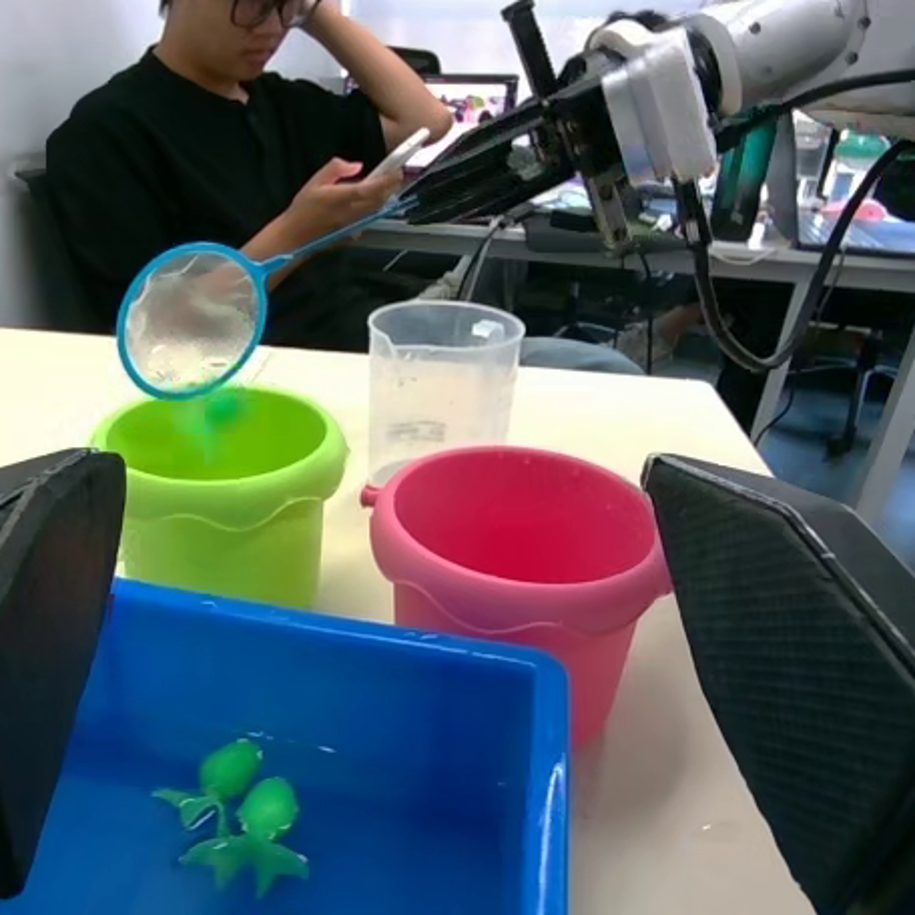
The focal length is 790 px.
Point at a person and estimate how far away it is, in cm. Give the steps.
Pixel: (249, 143)
Edge pixels: (48, 173), (372, 36)
Size in pixels = √((372 - 48)² + (173 - 36)²) = 352 px
Actual size ≈ 45.2 cm
Depth = focal length · actual size / size in pixels = 790 · 45.2 / 352 = 101.4 cm
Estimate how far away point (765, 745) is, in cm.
7.4
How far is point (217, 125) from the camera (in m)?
0.96
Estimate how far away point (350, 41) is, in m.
1.03
